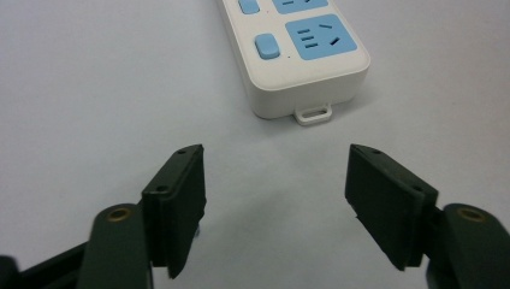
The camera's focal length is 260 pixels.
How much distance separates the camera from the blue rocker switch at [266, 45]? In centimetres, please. I'd estimate 15.0 centimetres.
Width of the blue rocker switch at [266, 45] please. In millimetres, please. I'd put it at 12 millimetres.
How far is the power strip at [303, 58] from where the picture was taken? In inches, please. Around 5.8 inches.
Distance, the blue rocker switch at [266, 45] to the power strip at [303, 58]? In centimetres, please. roughly 2.3 centimetres
